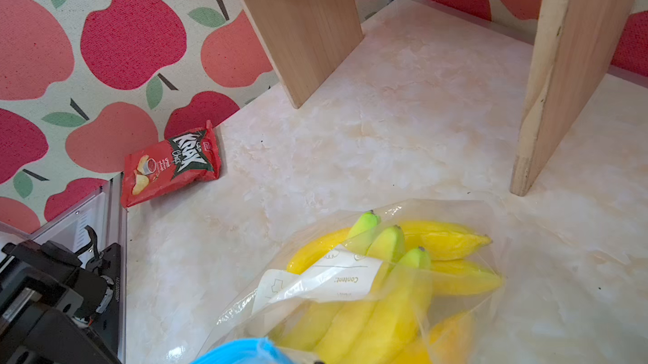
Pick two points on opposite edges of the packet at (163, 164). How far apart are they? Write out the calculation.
Actual span ≈ 19.0 cm
Edge pixels: (123, 177), (218, 147)
Apparent span = sqrt((218 - 123)^2 + (177 - 147)^2) = 100 px
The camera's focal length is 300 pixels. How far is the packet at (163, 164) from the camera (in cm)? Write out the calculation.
Distance = focal length * actual span / apparent span = 300 * 19.0 / 100 = 57.0 cm
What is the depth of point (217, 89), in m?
0.683
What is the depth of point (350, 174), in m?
0.437
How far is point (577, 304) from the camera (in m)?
0.260
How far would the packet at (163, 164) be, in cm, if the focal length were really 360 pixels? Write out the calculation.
Distance = focal length * actual span / apparent span = 360 * 19.0 / 100 = 68.4 cm
